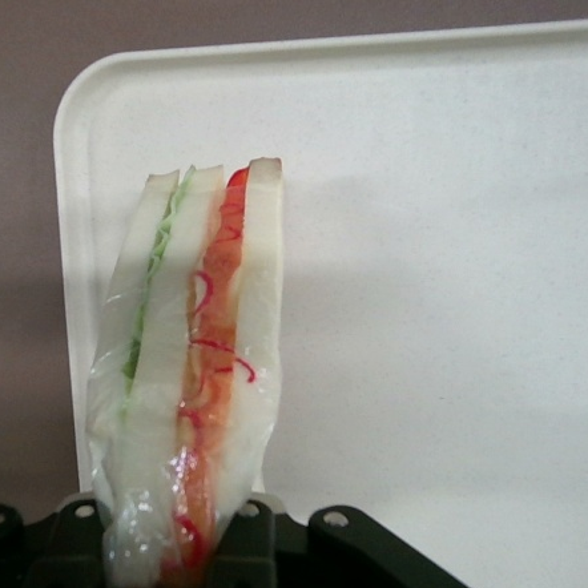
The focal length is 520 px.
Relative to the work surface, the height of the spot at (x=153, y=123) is 0 mm.
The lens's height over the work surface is 223 mm.
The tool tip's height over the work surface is 75 mm.
